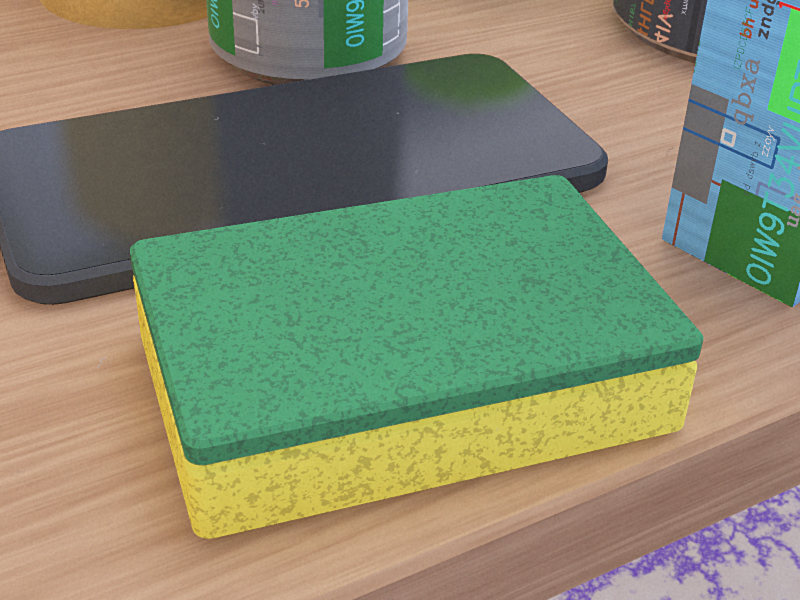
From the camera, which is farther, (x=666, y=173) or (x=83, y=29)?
(x=83, y=29)

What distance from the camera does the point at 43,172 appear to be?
0.302 m

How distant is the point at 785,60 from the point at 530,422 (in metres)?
0.099

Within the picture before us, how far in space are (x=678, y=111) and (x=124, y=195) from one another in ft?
0.554

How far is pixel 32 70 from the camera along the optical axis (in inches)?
14.45

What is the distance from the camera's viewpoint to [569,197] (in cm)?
26.7

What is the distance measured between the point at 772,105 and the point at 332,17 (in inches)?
5.44

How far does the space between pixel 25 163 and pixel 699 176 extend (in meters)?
0.171

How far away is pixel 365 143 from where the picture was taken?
319 mm

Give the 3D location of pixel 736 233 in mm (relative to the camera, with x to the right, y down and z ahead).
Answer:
(80, -16, 281)

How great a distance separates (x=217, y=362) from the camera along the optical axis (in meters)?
0.216

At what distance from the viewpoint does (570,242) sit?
9.91 inches

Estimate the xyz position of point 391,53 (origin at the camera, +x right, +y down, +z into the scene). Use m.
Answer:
(-0.003, -0.076, 0.365)

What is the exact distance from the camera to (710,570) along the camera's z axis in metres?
1.108

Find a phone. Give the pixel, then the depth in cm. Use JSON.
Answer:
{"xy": [267, 162], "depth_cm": 30.9}

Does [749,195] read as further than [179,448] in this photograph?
Yes

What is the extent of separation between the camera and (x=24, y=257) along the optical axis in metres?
0.271

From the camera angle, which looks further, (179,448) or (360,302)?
(360,302)
